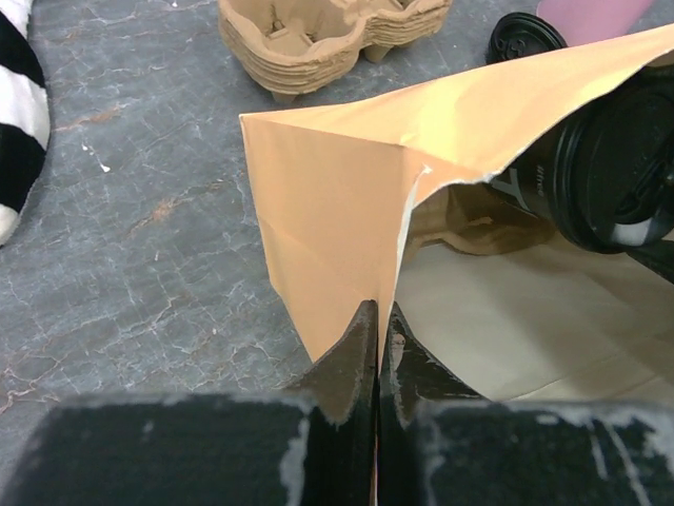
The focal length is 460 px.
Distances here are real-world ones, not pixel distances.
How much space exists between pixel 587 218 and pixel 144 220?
0.31 m

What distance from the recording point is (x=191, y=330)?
0.34m

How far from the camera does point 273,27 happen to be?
40.9cm

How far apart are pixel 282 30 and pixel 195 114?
10.8 centimetres

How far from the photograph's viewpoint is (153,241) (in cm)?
35.7

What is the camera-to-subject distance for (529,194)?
21.8 cm

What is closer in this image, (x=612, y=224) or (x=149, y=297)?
(x=612, y=224)

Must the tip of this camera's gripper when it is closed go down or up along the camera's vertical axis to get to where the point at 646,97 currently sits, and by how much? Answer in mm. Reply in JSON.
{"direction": "up", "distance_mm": 86}

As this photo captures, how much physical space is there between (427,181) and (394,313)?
44 mm

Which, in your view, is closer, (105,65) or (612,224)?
(612,224)

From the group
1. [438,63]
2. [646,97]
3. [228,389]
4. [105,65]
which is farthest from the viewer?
[438,63]

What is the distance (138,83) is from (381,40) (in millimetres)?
214

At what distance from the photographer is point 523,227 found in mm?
302

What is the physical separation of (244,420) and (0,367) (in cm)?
35.2

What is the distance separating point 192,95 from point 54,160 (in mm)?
119

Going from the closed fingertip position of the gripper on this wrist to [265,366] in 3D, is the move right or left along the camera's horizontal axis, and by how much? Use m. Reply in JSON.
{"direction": "left", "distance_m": 0.064}

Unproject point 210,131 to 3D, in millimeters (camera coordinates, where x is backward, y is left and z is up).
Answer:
(-400, 106, 103)

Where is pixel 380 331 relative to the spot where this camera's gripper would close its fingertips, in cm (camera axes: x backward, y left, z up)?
(3.4, 0.3, -0.1)

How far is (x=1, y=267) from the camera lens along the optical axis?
0.34 m

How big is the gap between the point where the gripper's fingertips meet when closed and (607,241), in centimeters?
12.5

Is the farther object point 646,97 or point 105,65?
point 105,65

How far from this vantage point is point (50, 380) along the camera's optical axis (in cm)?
31.3

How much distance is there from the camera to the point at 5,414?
0.992 feet

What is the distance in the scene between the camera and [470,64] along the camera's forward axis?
478mm

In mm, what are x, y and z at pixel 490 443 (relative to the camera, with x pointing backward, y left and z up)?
(-31, -11, -13)

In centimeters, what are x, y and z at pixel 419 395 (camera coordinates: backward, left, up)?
(-7.5, -1.4, -2.4)

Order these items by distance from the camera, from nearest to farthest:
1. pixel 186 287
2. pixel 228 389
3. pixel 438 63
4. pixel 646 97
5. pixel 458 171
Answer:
pixel 458 171 < pixel 646 97 < pixel 228 389 < pixel 186 287 < pixel 438 63
